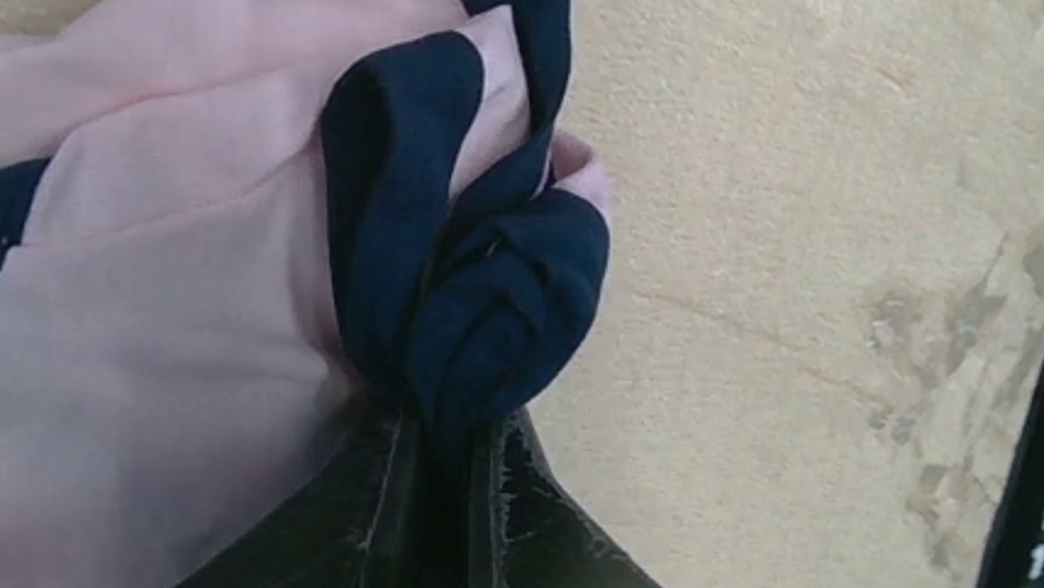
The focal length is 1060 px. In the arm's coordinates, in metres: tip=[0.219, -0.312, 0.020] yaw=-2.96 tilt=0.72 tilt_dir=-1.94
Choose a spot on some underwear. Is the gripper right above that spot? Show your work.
Underwear: pixel (71, 279)
Going straight down, the gripper lands at: (434, 387)
Gap right in the image ≈ -0.048 m
Gap up in the image ≈ 0.024 m
Image right, in the arm's axes = (cos(yaw), sin(yaw)) = (cos(-2.96), sin(-2.96)) = (-0.984, -0.181)
Image up, in the arm's axes = (-sin(yaw), cos(yaw)) = (0.181, -0.984)
Move = gap right * image right + gap up * image up = -0.048 * (-0.984, -0.181) + 0.024 * (0.181, -0.984) = (0.052, -0.015) m
New position = tip + move = (0.219, -0.312) + (0.052, -0.015) = (0.271, -0.327) m
Distance to move = sqrt(0.052^2 + (-0.015)^2) = 0.054 m
Lined up (within 0.02 m)? 0.054 >= 0.02, so no
